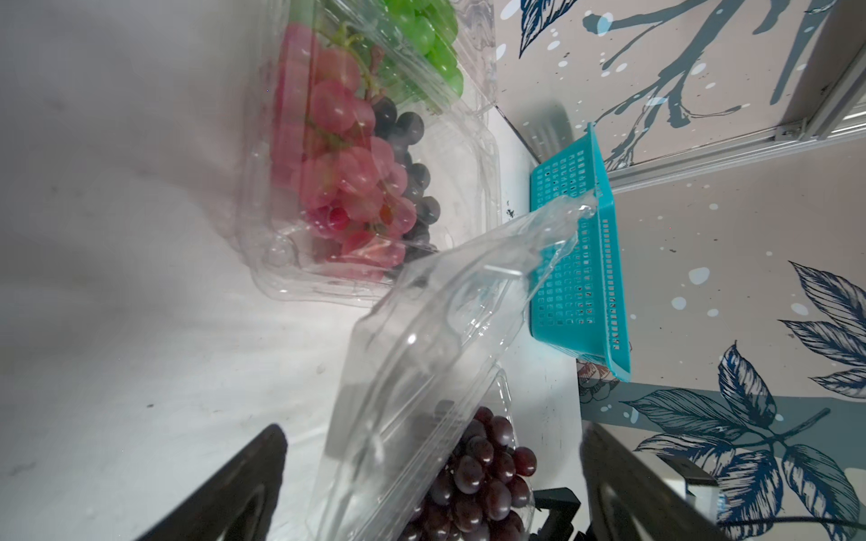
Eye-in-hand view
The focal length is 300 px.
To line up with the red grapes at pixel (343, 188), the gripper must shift left.
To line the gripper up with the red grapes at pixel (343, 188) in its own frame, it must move 57 millimeters up.
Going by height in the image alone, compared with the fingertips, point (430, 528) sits lower.
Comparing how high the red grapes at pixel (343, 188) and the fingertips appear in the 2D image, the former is higher.
